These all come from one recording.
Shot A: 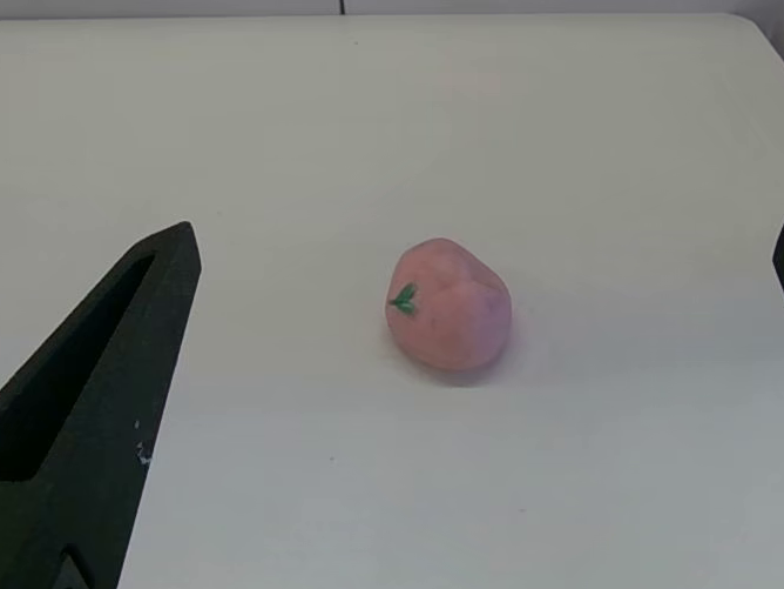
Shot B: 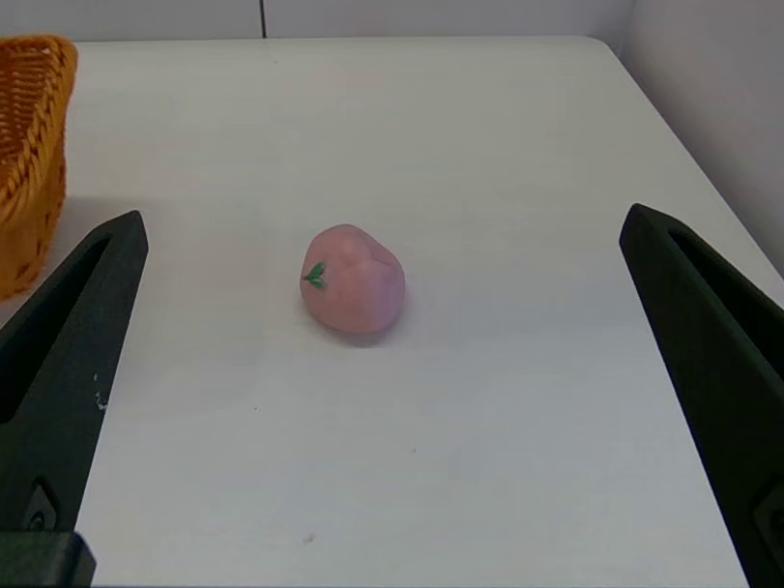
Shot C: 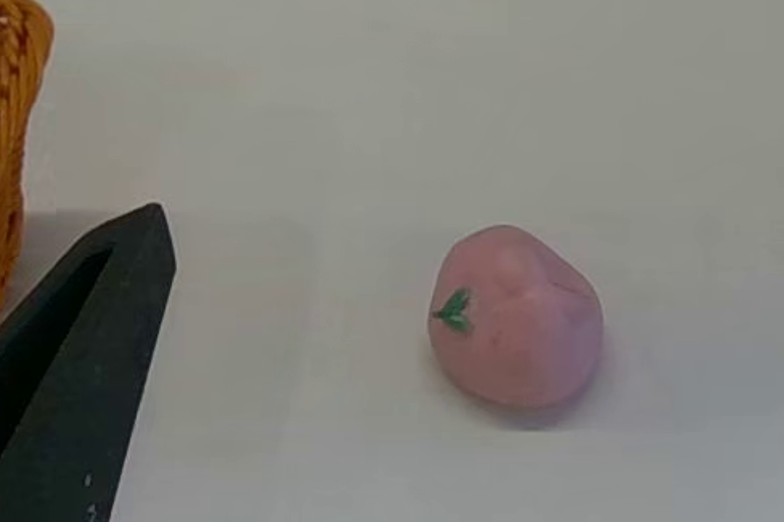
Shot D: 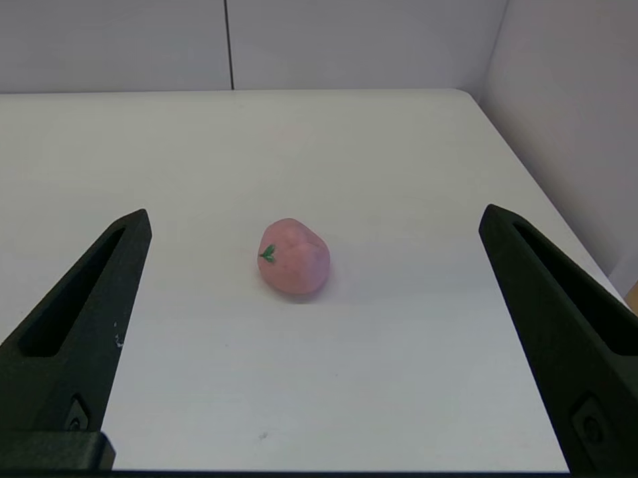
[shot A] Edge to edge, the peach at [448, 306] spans 2.2in.
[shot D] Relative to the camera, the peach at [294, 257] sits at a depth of 12.1in.
